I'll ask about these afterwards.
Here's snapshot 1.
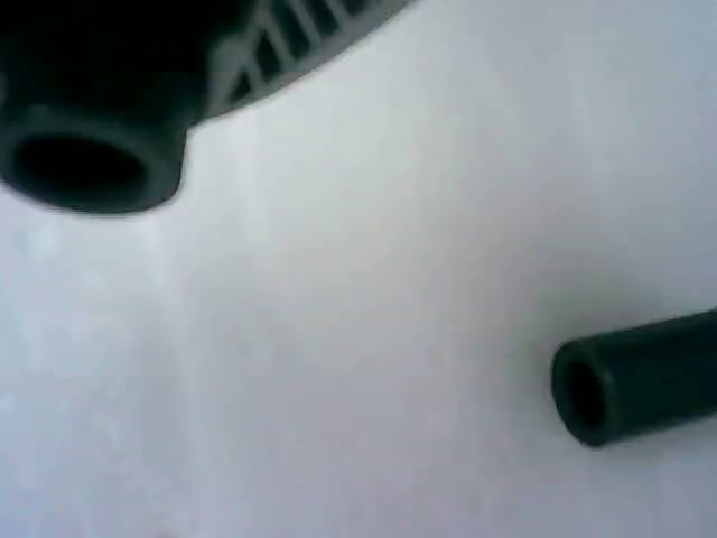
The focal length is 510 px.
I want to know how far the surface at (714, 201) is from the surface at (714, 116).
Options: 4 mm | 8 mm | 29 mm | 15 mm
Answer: 29 mm
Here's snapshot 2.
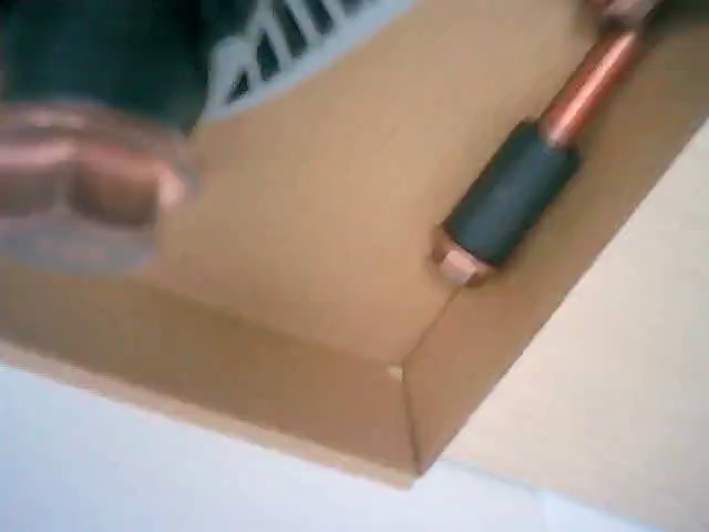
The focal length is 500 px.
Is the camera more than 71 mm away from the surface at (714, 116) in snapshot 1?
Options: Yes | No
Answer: Yes
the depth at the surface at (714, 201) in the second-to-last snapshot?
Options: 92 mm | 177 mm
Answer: 177 mm
